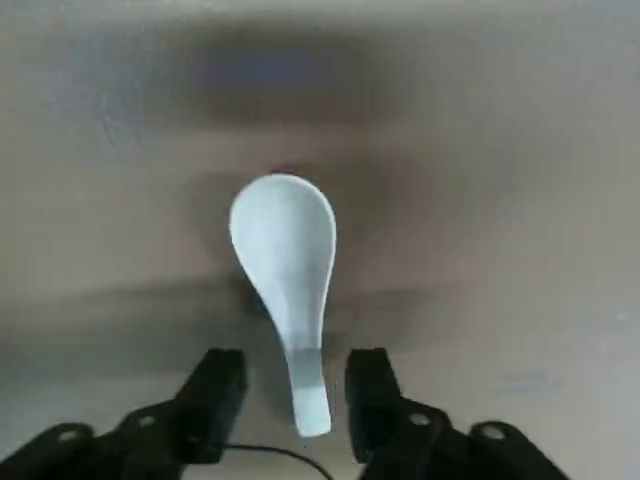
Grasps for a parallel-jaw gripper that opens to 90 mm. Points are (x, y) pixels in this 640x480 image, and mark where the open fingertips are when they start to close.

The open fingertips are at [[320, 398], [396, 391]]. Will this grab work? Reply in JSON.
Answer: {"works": false, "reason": "finger_hits_object"}

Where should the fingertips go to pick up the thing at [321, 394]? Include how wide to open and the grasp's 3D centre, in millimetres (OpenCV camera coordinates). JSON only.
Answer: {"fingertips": [[269, 386], [348, 379]], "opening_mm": 37, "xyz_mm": [-7, 66, 183]}

